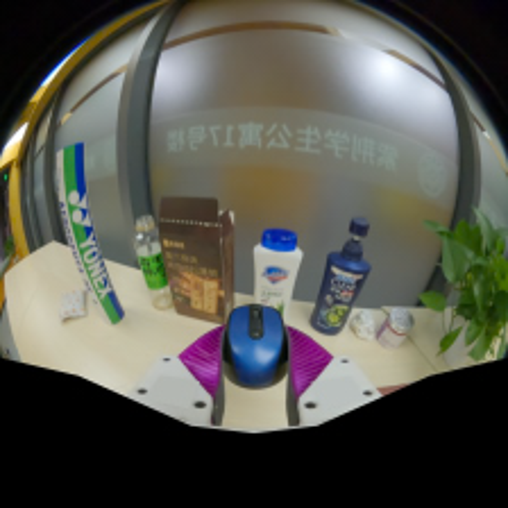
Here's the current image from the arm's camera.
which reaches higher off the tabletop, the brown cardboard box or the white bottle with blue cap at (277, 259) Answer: The brown cardboard box is taller.
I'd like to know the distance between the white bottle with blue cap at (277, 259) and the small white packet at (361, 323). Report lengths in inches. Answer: Estimated: 9.6 inches.
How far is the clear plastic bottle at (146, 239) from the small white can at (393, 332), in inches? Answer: Roughly 20.5 inches.
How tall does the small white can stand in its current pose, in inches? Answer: It stands 2.8 inches high.
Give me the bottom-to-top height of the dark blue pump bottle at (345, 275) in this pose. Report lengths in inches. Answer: It stands 9.2 inches high.
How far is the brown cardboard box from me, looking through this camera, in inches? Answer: Its depth is about 11.9 inches.
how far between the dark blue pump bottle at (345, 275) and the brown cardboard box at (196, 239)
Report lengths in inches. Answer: Straight line: 9.7 inches.
